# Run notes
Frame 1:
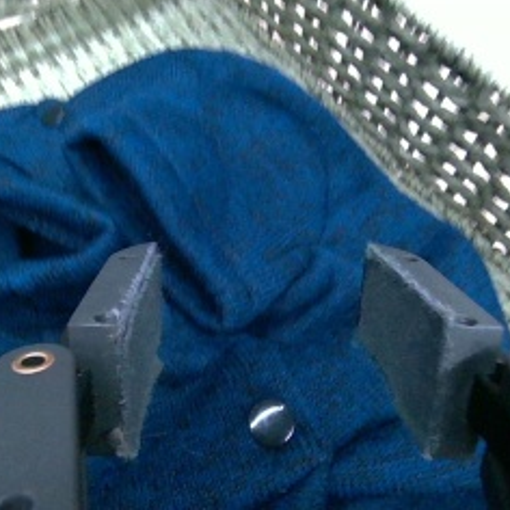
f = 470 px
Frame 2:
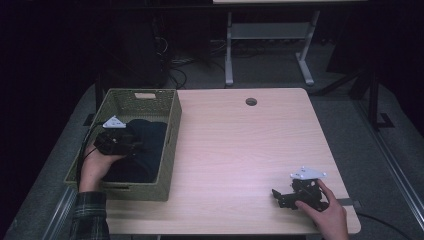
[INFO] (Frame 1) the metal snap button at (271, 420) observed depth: 12 cm
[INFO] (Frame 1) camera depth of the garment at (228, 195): 17 cm
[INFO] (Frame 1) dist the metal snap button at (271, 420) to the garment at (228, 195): 8 cm
